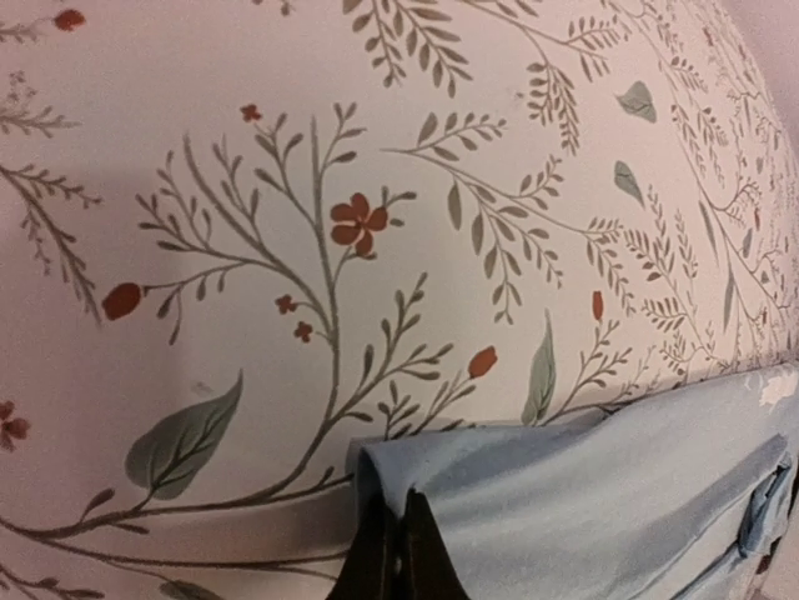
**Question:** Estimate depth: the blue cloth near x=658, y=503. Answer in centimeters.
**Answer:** 16.7

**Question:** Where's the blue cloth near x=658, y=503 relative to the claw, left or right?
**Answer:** right

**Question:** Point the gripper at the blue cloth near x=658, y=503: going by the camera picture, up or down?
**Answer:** down

